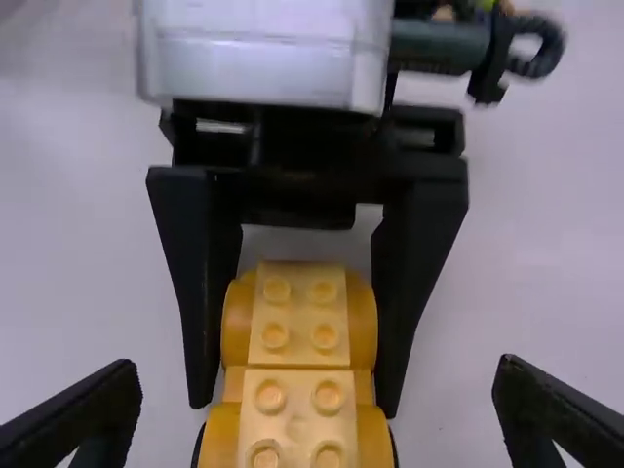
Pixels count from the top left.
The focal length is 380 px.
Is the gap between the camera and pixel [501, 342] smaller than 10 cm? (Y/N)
N
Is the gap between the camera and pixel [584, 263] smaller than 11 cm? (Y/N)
N
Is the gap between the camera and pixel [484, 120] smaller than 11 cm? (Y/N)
N
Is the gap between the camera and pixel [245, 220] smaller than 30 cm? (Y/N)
Y
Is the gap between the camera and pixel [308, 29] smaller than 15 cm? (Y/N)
Y
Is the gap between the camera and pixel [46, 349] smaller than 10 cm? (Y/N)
N
